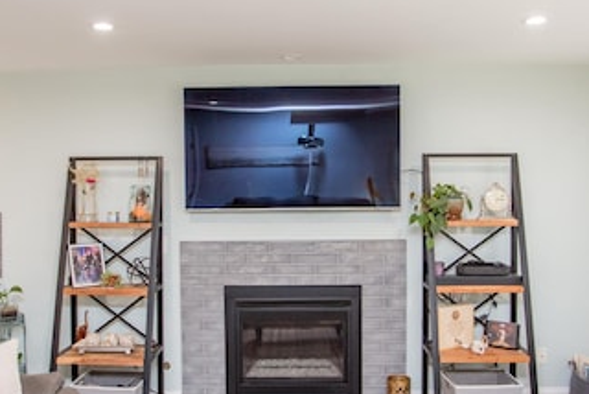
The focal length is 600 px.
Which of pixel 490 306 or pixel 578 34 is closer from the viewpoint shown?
pixel 578 34

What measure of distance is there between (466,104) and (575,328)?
180 centimetres

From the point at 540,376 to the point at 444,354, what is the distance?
37.0 inches

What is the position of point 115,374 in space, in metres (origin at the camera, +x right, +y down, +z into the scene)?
(-1.27, 1.26, 4.23)

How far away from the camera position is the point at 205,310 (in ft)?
14.2

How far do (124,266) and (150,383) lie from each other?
2.85 feet

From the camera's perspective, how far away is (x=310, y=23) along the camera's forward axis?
3.23m

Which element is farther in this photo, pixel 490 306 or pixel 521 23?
pixel 490 306

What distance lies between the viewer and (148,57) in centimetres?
399

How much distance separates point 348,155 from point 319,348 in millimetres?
1423

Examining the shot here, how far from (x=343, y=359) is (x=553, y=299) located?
5.19 ft

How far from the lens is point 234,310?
432cm

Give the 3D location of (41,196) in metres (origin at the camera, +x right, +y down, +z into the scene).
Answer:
(-1.86, 0.00, 4.40)

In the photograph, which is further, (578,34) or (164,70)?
(164,70)

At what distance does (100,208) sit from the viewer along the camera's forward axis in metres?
4.37

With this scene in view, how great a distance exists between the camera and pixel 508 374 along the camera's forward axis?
416 cm

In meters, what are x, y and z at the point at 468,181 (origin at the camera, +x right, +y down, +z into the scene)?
(1.25, -0.11, 4.33)

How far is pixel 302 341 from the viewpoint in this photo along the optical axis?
14.4 feet

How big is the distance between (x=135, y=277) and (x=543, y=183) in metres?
3.01

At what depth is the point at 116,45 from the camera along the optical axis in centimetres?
364

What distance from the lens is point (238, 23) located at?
3.20 metres
